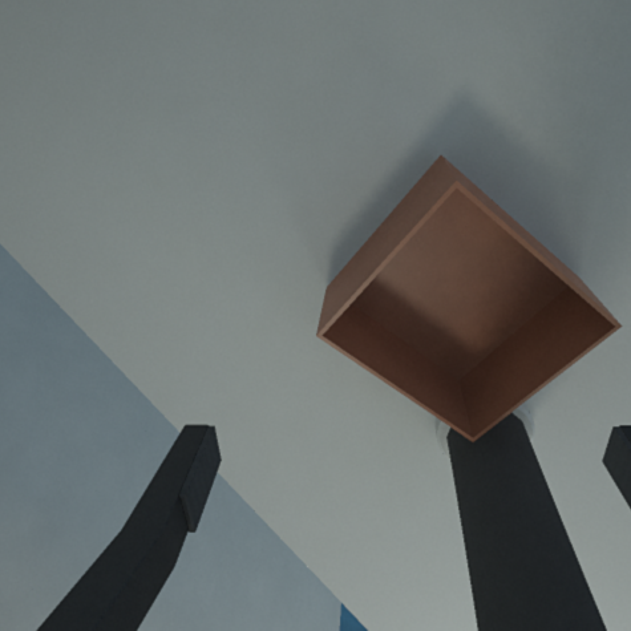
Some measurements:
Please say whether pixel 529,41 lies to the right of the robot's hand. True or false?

True.

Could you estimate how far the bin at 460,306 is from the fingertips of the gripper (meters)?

0.299m.

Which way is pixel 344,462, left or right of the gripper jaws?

Left.

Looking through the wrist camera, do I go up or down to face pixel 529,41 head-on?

Up.

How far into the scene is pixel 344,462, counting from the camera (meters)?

0.488m.

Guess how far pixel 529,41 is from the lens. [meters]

0.299m.

